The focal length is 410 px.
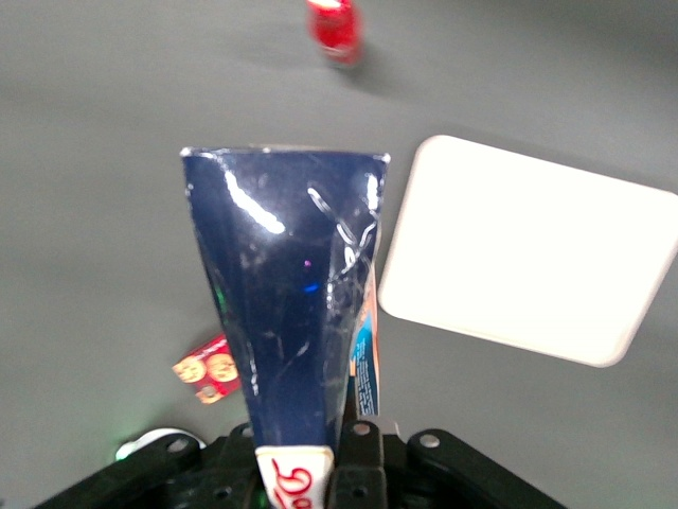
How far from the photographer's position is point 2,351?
1.922 ft

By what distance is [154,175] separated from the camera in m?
0.519

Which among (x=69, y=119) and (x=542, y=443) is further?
(x=542, y=443)

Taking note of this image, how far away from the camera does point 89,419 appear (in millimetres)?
619

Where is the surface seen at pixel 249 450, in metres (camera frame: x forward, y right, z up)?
(0.109, -0.025, -0.050)

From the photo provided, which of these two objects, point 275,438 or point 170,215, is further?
point 170,215

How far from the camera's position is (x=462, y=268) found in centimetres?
55.3

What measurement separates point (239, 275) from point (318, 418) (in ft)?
0.118

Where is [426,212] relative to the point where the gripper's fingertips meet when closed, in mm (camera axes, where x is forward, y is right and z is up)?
(370, 122, 114)

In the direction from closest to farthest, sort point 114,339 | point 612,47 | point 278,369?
point 278,369
point 612,47
point 114,339

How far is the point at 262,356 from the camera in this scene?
0.085 meters

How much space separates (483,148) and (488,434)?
41.4cm

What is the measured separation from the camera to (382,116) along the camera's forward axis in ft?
1.652

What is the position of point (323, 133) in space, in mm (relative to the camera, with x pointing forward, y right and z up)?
(505, -23, 156)

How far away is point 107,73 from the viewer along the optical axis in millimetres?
490

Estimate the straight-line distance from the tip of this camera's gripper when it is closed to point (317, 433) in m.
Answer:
0.075

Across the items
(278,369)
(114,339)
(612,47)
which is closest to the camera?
(278,369)

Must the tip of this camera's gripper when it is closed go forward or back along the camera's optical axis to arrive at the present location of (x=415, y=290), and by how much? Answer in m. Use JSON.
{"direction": "forward", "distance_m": 0.396}

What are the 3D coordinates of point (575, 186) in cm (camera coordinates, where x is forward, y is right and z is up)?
(52.0, 29.7, 9.4)

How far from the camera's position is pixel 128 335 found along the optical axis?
58.1 cm

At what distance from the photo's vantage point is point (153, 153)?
512mm

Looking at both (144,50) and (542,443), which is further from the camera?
(542,443)

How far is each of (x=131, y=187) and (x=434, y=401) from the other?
0.509 metres

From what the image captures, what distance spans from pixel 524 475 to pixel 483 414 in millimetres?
130

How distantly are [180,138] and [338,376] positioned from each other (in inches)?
19.46

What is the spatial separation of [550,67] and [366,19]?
8.91 inches

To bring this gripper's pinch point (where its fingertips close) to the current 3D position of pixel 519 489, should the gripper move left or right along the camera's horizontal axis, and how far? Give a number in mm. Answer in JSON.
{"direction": "right", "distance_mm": 51}
